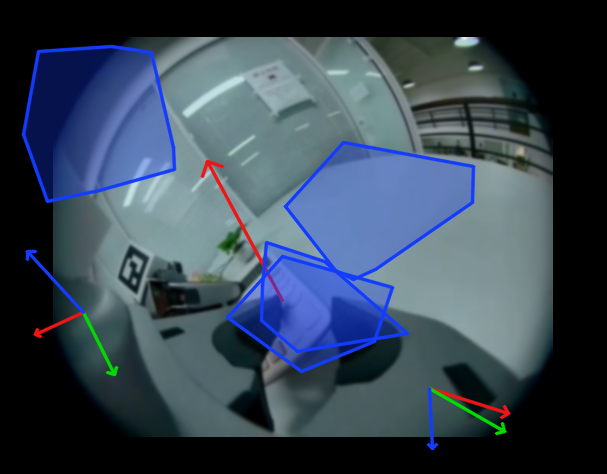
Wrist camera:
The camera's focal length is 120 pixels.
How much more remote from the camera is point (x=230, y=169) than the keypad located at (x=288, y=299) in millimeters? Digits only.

528

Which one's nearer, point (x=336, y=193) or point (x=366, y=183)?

point (x=366, y=183)

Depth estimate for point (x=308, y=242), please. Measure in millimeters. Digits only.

214

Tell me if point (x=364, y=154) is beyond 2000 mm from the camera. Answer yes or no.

no

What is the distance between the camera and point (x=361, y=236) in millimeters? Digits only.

154

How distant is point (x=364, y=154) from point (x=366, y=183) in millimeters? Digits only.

944

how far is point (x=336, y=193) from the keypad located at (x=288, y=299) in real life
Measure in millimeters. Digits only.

294

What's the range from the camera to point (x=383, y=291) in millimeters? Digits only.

90

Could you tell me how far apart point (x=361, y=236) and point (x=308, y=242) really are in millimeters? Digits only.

94

